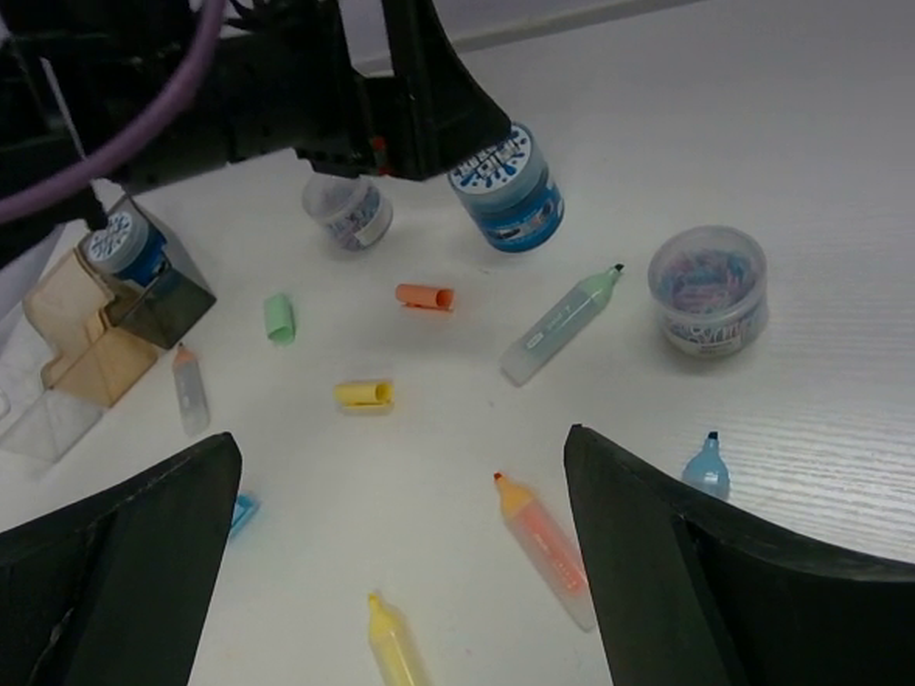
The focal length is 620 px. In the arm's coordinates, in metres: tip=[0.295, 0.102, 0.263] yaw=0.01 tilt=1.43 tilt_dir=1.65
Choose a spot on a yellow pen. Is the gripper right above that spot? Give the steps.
Yellow pen: pixel (407, 685)
Spot straight below the gripper: (615, 598)
Offset right in the image: about -0.127 m
Offset up in the image: about -0.037 m
Image right, in the arm's axes = (cos(yaw), sin(yaw)) = (cos(0.01), sin(0.01)) = (1.000, 0.010)
Image up, in the arm's axes = (-sin(yaw), cos(yaw)) = (-0.010, 1.000)
Move = offset right * image right + offset up * image up = -0.127 * (1.000, 0.010) + (-0.037) * (-0.010, 1.000) = (-0.127, -0.038) m
Goal = tip + move = (0.295, 0.102) + (-0.127, -0.038) = (0.168, 0.064) m
Length of the move = sqrt((-0.127)^2 + (-0.038)^2) = 0.133 m
Lined up (within 0.02 m)? 0.133 >= 0.02, so no
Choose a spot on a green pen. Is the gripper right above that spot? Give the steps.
Green pen: pixel (586, 298)
Spot straight below the gripper: (615, 598)
Offset right in the image: about 0.016 m (measured parallel to the ground, though from here the point appears left of the landing spot)
Offset up in the image: about 0.182 m
Image right, in the arm's axes = (cos(yaw), sin(yaw)) = (cos(0.01), sin(0.01)) = (1.000, 0.010)
Image up, in the arm's axes = (-sin(yaw), cos(yaw)) = (-0.010, 1.000)
Move = offset right * image right + offset up * image up = 0.016 * (1.000, 0.010) + 0.182 * (-0.010, 1.000) = (0.014, 0.182) m
Goal = tip + move = (0.295, 0.102) + (0.014, 0.182) = (0.309, 0.284) m
Length of the move = sqrt(0.014^2 + 0.182^2) = 0.183 m
Lined up (within 0.02 m)? 0.183 >= 0.02, so no
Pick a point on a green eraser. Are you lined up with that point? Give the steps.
Green eraser: pixel (280, 320)
Spot straight below the gripper: (615, 598)
Offset right in the image: about -0.235 m
Offset up in the image: about 0.241 m
Image right, in the arm's axes = (cos(yaw), sin(yaw)) = (cos(0.01), sin(0.01)) = (1.000, 0.010)
Image up, in the arm's axes = (-sin(yaw), cos(yaw)) = (-0.010, 1.000)
Move = offset right * image right + offset up * image up = -0.235 * (1.000, 0.010) + 0.241 * (-0.010, 1.000) = (-0.237, 0.239) m
Goal = tip + move = (0.295, 0.102) + (-0.237, 0.239) = (0.058, 0.341) m
Length of the move = sqrt((-0.237)^2 + 0.239^2) = 0.337 m
Lined up (within 0.02 m)? 0.337 >= 0.02, so no
